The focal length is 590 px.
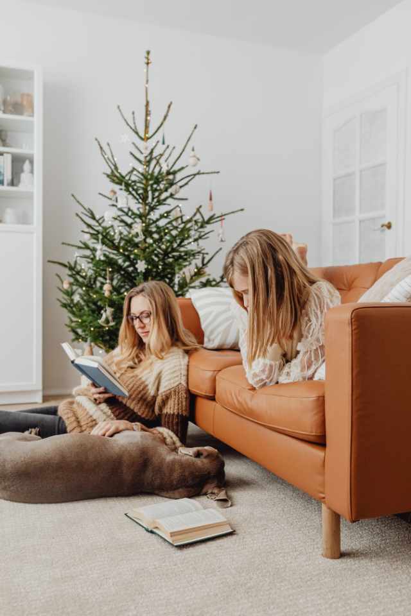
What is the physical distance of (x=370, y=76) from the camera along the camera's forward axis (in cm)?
418

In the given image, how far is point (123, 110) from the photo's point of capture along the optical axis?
4207 millimetres

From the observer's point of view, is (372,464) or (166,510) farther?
(166,510)

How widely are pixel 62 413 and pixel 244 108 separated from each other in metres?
3.14

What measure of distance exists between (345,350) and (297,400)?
27 centimetres

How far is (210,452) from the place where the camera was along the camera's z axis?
6.64ft

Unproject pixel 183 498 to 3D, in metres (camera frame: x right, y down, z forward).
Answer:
(-0.07, 0.61, 1.88)

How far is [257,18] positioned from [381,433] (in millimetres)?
3579

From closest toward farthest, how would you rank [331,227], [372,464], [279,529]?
1. [372,464]
2. [279,529]
3. [331,227]

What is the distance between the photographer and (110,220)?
341 centimetres

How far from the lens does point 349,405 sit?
145cm

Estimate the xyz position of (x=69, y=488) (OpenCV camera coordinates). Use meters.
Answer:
(-0.44, 0.58, 1.90)

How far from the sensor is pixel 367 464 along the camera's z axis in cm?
146

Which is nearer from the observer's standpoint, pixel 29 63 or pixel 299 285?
pixel 299 285

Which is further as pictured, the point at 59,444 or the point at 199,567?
the point at 59,444

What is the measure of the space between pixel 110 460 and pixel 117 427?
185 mm

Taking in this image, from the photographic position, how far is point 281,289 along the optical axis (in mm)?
1854

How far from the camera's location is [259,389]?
190cm

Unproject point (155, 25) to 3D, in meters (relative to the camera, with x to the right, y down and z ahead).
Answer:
(-0.36, -2.05, 4.28)

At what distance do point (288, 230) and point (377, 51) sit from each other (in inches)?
56.3

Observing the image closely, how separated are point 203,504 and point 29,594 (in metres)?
0.71

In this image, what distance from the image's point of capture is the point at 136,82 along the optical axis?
4.24m

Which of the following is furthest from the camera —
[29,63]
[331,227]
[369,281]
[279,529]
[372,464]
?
[331,227]
